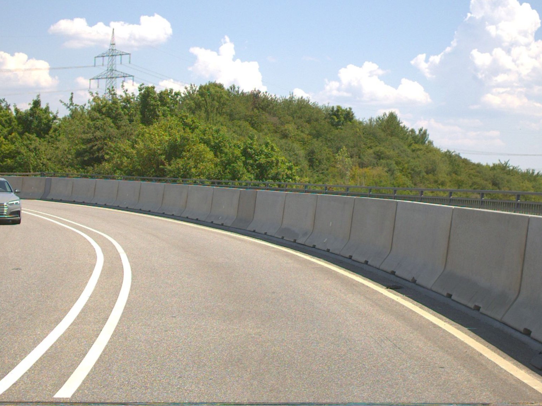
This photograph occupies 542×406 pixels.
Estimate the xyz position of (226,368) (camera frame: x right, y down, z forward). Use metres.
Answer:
(-0.37, 1.37, 10.08)

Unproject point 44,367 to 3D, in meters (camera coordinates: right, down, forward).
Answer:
(-1.86, 1.35, 9.97)

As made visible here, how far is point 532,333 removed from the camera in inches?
458

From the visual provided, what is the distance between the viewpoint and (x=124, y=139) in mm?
72310

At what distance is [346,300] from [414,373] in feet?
19.2

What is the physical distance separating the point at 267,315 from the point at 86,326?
7.66 ft

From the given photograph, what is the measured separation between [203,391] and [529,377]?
275cm

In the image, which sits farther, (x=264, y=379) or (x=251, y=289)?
(x=251, y=289)

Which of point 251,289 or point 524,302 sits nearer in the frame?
point 524,302

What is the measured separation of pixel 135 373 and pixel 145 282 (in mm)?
8177

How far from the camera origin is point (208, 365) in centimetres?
1016

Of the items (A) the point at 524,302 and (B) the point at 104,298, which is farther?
(B) the point at 104,298

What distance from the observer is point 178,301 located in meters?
15.2

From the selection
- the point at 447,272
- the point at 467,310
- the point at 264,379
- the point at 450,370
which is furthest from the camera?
the point at 447,272

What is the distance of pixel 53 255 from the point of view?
23.0 metres

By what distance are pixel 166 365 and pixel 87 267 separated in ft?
34.0

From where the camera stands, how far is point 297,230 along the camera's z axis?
29.1 metres

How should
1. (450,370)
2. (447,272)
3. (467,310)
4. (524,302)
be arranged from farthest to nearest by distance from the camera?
(447,272), (467,310), (524,302), (450,370)

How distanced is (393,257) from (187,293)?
188 inches

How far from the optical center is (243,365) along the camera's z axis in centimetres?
1036

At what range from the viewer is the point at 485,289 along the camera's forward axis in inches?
565

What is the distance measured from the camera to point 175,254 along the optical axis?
23.9 metres

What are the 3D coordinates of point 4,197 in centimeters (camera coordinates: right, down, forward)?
(-809, -16, 3683)
